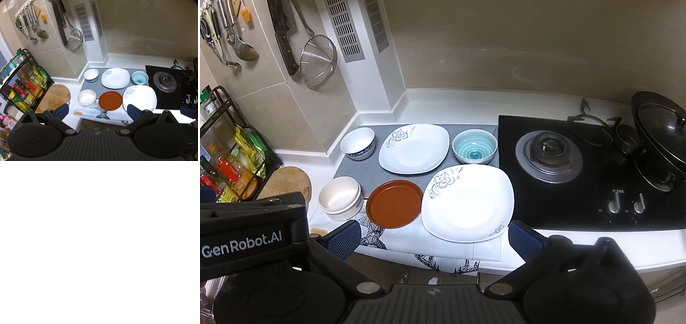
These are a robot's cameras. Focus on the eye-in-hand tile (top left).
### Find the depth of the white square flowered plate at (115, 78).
about 27.1 inches

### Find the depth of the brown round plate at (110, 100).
about 22.6 inches

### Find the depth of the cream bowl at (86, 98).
about 24.6 inches

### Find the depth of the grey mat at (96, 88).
about 26.2 inches

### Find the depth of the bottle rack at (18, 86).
about 20.3 inches

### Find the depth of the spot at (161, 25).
about 18.8 inches

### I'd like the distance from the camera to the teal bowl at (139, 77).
about 25.2 inches

